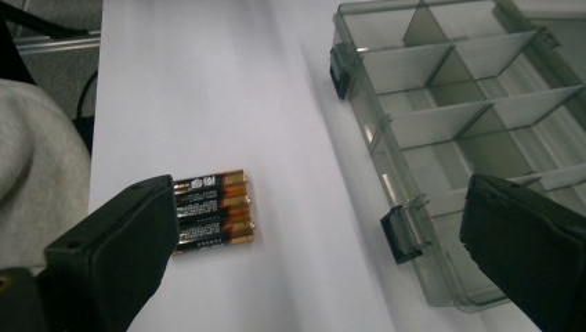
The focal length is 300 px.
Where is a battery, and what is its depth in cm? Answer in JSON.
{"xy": [220, 180], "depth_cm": 17.5}
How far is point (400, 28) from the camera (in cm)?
23.4
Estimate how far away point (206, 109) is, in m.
0.216
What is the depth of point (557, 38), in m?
0.249
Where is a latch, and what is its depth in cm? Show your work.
Position in the image: (408, 238)
Edge pixels: (400, 205), (420, 255)
Span in pixels = sqrt((420 - 400)^2 + (255 - 205)^2) = 54 px
Physical span: about 2.6 cm
Distance = focal length * physical span / span in pixels = 300 * 2.6 / 54 = 14.4 cm
